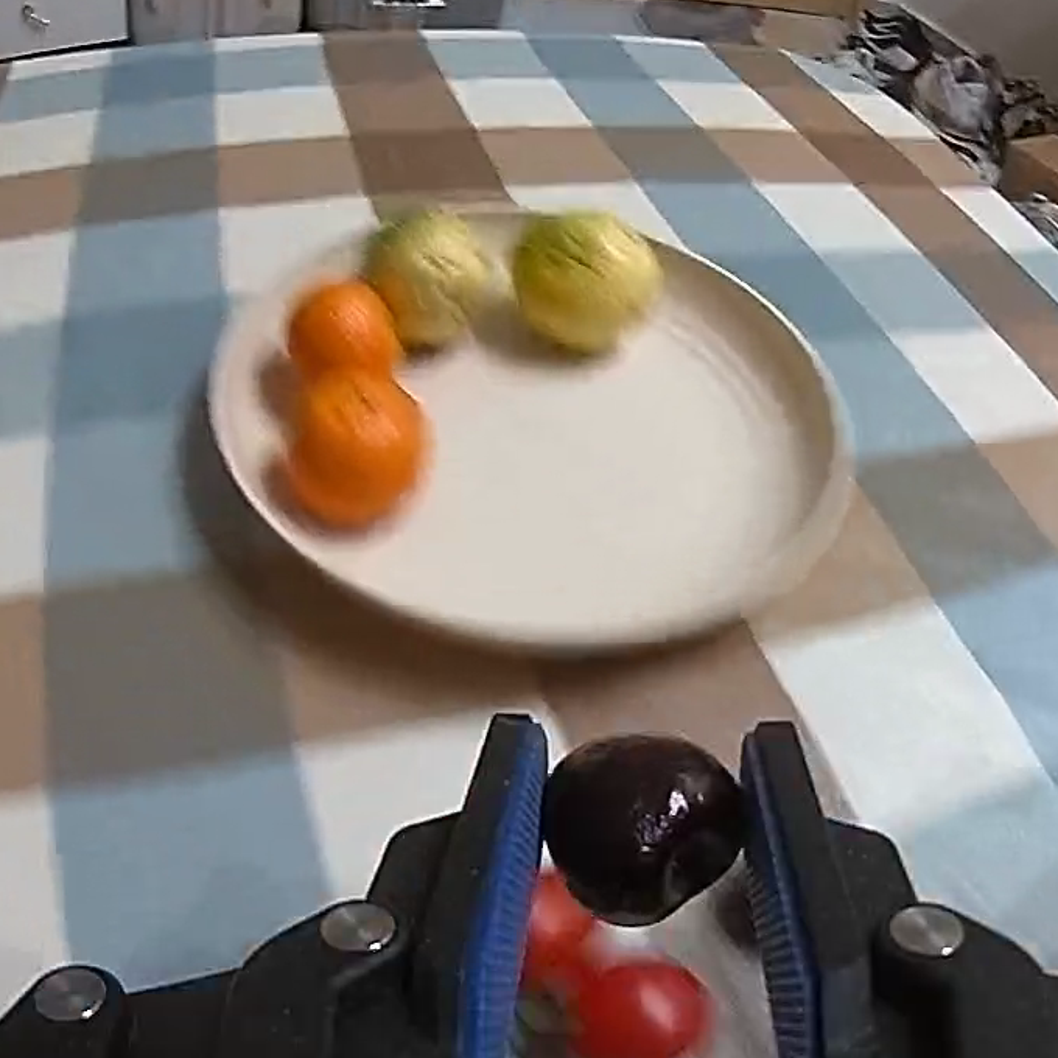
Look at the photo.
the dark fruit near [644, 817] distance from lens (cm)	11.2
the plate near [635, 495] distance from lens (cm)	33.1
the red tomato near [635, 1015] distance from lens (cm)	18.7
